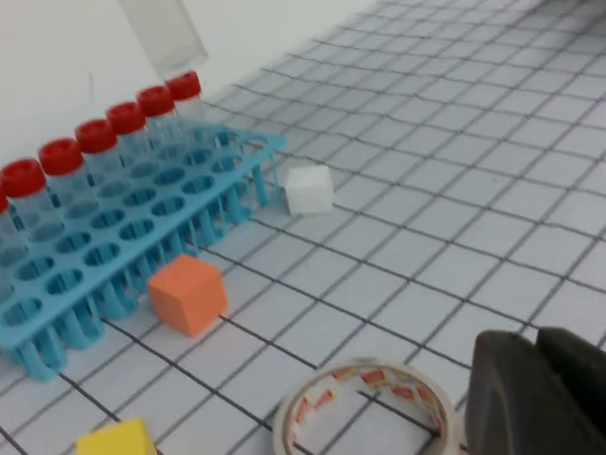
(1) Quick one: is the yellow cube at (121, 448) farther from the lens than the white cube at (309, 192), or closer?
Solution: Closer.
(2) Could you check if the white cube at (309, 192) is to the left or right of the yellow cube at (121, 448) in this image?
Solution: Right.
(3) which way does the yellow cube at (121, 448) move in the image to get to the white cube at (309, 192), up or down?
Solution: Up.
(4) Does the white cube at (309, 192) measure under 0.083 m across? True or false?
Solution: True.
